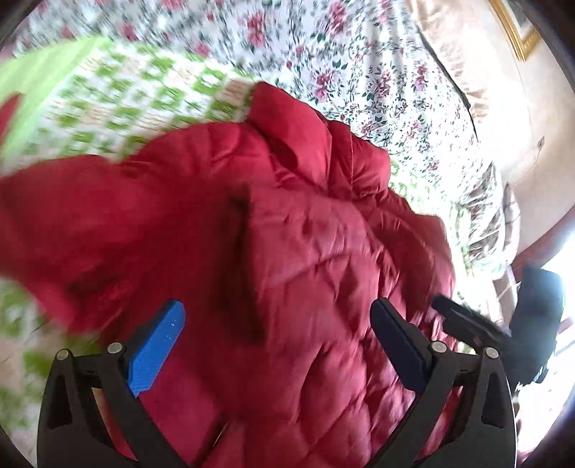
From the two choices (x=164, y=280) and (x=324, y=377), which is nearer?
(x=164, y=280)

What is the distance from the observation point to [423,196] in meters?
0.475

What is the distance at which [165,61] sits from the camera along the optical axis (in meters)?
0.213

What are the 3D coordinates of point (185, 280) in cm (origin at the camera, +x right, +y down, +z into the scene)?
(-6.0, 3.0, 13.6)

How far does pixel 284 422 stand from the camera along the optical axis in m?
0.122

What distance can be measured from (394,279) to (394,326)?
15.8 centimetres

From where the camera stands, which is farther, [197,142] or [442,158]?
[442,158]

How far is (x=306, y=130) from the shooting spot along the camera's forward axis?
0.265m

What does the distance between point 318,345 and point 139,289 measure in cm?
14.0

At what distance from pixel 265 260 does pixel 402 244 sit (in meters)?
0.190

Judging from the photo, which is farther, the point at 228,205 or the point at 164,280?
the point at 228,205

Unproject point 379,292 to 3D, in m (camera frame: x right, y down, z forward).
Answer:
(0.104, 0.058, 0.202)

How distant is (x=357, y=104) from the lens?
13.35 inches

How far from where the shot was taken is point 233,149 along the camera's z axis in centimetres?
22.1

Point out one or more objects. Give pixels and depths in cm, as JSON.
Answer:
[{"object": "floral bedspread", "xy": [359, 64], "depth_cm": 26.7}, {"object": "green-and-white checked blanket", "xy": [143, 94], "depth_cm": 21.2}]

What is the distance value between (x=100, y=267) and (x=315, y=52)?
378 mm

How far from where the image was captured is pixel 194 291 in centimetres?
13.5

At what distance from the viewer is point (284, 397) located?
5.14 inches
